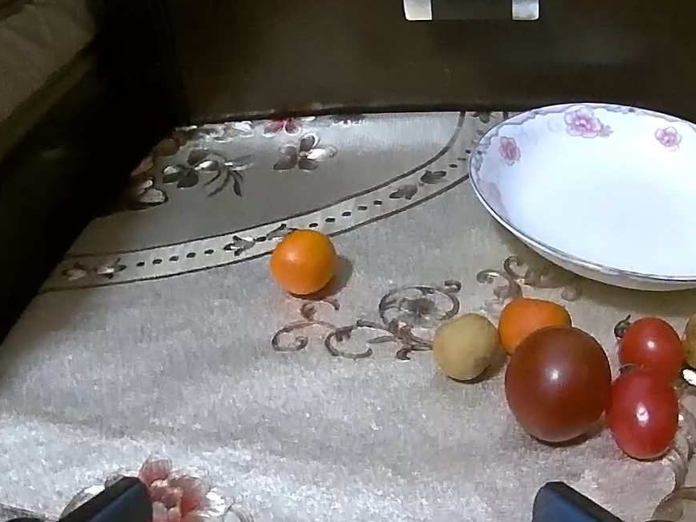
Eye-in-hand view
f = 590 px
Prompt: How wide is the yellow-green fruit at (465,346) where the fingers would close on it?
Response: approximately 28 millimeters

